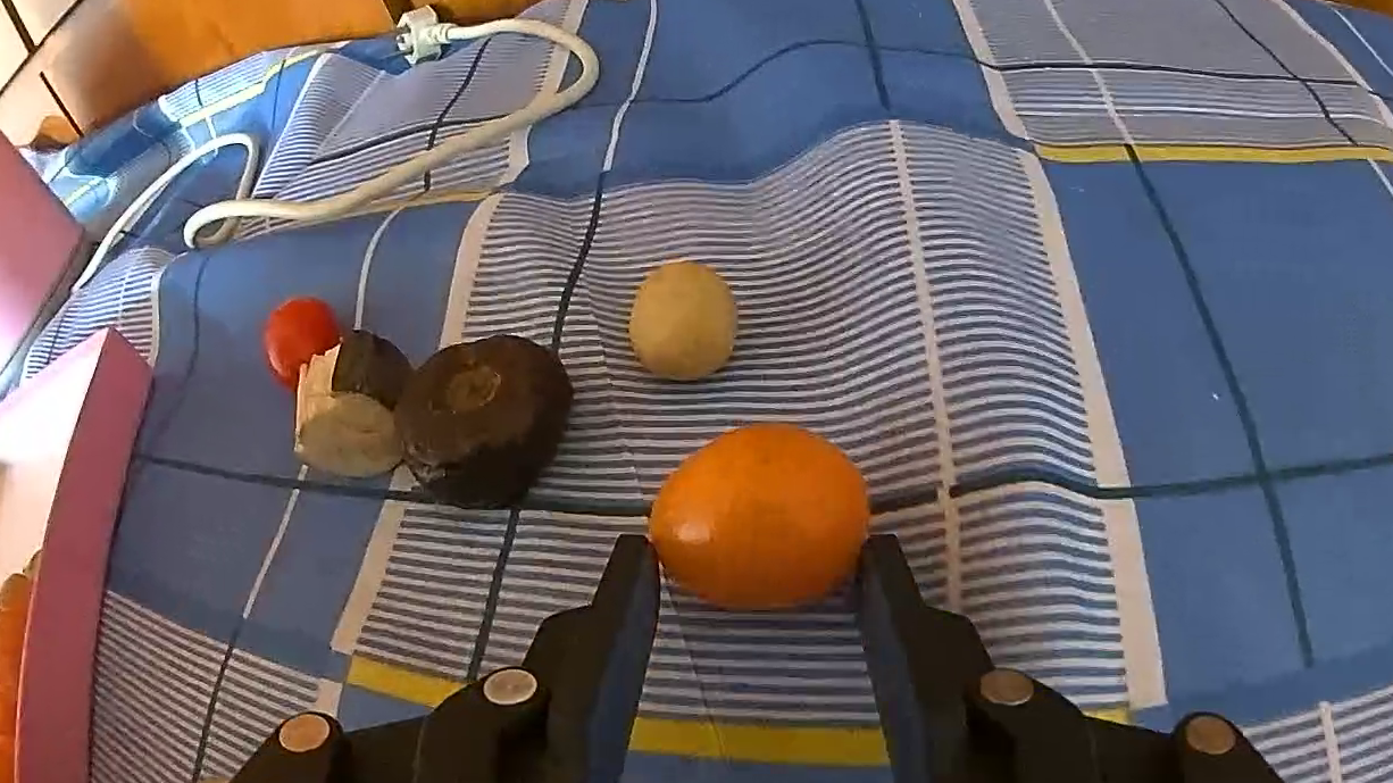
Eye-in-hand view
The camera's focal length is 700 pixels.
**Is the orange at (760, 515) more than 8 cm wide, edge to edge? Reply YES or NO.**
NO

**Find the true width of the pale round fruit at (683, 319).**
2.4 cm

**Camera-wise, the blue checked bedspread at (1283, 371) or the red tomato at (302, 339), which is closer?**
the blue checked bedspread

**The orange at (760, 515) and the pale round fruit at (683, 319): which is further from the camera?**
the pale round fruit

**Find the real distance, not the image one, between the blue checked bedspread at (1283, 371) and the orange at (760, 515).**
12.7 cm

